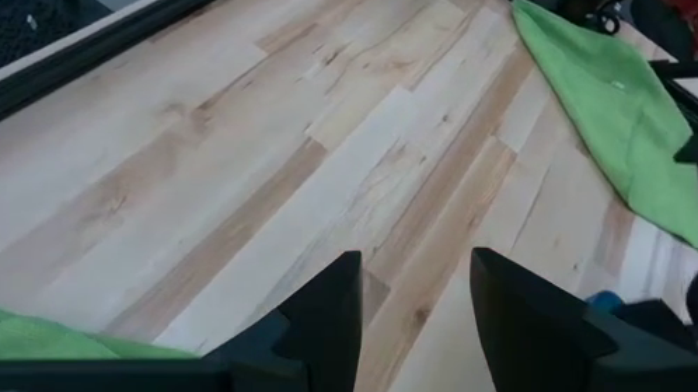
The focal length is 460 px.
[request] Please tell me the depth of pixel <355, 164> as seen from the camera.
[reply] Approximately 487 mm
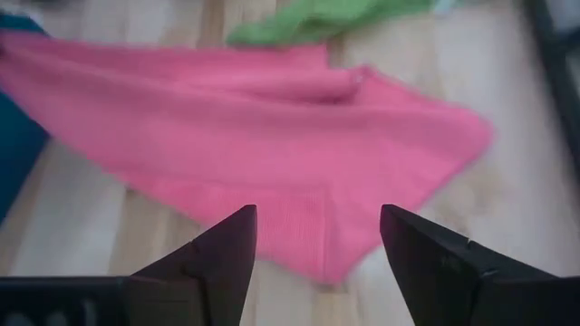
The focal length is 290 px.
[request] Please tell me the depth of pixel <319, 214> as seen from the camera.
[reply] Approximately 261 mm
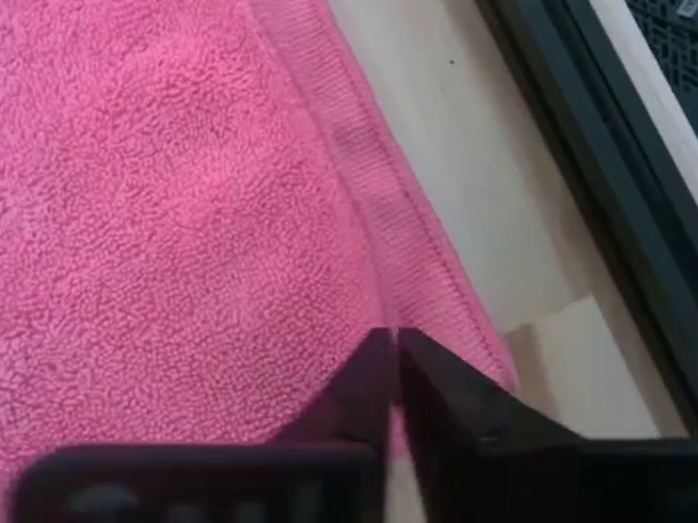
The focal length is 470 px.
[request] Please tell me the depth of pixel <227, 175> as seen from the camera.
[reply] Approximately 140 mm
